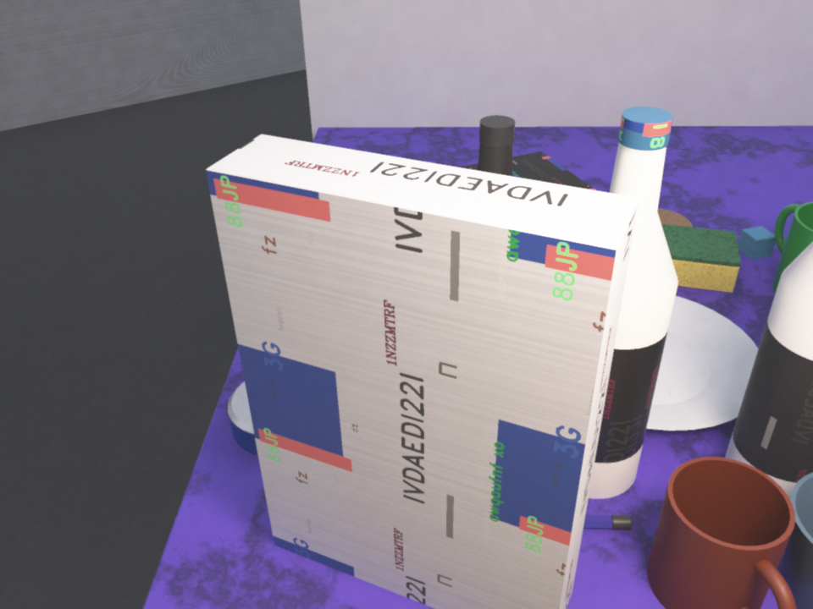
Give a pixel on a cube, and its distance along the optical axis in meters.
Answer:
(756, 243), 0.879 meters

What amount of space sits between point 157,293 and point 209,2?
1.793 m

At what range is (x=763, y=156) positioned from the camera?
1.135 metres

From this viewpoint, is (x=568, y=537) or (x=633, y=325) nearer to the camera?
(x=568, y=537)

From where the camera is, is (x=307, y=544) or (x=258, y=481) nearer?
(x=307, y=544)

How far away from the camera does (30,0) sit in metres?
2.950

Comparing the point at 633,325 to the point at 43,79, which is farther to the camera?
the point at 43,79

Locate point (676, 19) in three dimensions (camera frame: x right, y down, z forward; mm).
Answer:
(408, -431, 1146)

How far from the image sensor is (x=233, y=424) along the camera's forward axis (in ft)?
2.092

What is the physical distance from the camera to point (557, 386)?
1.224 ft

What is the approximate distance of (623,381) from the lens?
53.2cm

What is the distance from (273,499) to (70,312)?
168.7 centimetres

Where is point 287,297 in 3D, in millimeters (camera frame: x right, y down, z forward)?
(-66, -4, 421)

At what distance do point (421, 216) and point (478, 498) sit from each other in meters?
0.181

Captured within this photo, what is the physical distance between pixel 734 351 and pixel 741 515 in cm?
23.8

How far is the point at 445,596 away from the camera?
51.0cm

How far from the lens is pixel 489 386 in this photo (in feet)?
1.286

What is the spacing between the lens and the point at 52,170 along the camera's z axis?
2777 millimetres
